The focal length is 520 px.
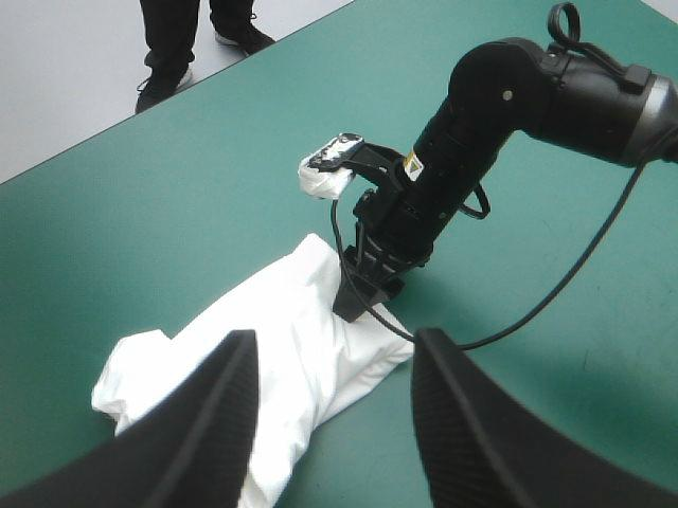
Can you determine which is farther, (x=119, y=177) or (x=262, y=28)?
(x=262, y=28)

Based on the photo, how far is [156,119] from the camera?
627mm

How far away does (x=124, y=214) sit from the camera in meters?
0.56

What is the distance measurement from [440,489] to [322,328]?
397 mm

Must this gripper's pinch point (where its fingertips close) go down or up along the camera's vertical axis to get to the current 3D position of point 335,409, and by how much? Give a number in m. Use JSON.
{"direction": "down", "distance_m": 0.126}

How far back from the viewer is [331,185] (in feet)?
1.30

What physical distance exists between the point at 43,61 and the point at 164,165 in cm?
152.8

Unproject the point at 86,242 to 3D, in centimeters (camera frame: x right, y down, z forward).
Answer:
(-25.6, 1.5, 54.5)

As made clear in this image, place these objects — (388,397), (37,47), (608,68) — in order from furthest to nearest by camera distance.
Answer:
(37,47) → (388,397) → (608,68)

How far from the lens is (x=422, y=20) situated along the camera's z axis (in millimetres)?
707

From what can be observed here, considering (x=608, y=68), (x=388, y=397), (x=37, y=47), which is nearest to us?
(x=608, y=68)

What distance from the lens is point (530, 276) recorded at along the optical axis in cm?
52.2

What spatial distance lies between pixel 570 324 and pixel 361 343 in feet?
0.65

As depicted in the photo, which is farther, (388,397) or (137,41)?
(137,41)

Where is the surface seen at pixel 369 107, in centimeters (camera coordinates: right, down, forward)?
(4.1, -14.6, 63.3)

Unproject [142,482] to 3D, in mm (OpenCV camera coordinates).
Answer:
(-23, 30, 63)

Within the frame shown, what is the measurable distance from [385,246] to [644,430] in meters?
0.27

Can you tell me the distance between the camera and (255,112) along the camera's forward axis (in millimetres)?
631

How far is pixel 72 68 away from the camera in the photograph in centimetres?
178.7

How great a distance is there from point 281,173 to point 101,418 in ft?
0.98

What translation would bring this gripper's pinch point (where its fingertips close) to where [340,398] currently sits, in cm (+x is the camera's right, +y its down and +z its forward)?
(0.3, 11.9, 34.3)

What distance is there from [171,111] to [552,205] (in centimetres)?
45.0

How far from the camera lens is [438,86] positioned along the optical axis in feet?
2.13

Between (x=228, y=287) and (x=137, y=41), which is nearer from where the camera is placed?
(x=228, y=287)

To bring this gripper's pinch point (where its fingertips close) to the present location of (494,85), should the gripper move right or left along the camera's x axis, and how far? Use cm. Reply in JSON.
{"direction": "right", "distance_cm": 9.6}

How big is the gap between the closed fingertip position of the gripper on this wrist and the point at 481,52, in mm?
259

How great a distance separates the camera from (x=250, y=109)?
634 mm
